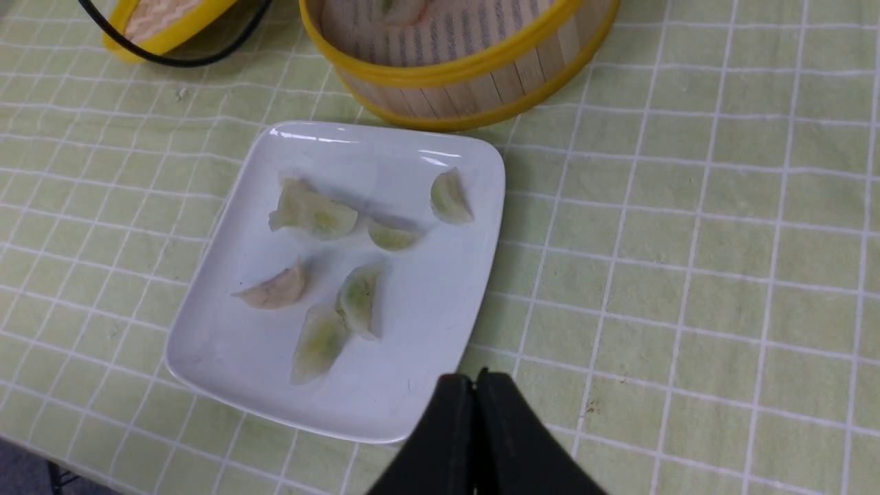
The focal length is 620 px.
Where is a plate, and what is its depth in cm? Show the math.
Location: (227, 337)
Opposite edges: (289, 425), (388, 129)
Size in the image = √((388 - 289)² + (425 - 129)²) = 312 px
Real size ≈ 23.8 cm
Distance = focal length × real size / size in the image = 620 × 23.8 / 312 = 47.3 cm
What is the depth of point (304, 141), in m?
0.528
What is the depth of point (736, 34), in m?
0.452
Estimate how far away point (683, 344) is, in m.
0.379
